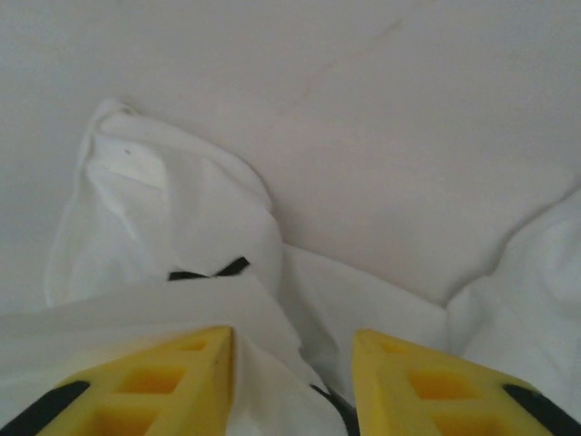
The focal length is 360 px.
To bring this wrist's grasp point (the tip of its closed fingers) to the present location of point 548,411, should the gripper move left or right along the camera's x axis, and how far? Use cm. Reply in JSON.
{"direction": "right", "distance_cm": 4.0}

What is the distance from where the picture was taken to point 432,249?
0.655 feet

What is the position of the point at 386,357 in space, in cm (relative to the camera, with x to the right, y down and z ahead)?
(2.0, 2.9, 7.4)

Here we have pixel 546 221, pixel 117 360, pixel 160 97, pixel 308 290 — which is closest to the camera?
pixel 117 360

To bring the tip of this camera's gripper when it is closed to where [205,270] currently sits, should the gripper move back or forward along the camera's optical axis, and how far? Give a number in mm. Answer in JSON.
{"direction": "forward", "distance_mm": 105}

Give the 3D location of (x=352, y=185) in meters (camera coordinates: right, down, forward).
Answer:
(0.038, -0.019, 0.213)

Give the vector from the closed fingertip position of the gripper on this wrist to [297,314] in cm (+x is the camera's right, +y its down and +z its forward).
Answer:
(0.4, 2.6, 12.5)

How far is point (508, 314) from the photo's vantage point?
16.4cm

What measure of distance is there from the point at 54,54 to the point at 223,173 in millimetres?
183

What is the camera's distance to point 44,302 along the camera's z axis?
0.276 m

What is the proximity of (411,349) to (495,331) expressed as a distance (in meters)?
0.115

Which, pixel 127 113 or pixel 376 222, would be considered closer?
pixel 376 222

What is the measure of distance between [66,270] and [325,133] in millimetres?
219

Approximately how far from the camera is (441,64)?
0.201 metres

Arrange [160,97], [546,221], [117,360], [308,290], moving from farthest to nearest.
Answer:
1. [160,97]
2. [308,290]
3. [546,221]
4. [117,360]

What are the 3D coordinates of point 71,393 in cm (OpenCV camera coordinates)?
(-3.7, 3.0, 6.1)

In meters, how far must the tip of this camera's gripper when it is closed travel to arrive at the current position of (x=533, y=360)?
0.121

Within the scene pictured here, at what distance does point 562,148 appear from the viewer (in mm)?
184

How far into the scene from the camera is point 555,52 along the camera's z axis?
0.609 ft

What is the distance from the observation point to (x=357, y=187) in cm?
21.2

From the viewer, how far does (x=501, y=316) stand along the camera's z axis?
0.167 meters

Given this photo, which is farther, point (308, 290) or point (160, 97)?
point (160, 97)

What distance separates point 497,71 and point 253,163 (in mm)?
148

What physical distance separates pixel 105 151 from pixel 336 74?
0.532ft

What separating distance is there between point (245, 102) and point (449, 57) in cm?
12.5

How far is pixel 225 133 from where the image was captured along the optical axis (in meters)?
0.236

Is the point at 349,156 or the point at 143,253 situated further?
the point at 143,253
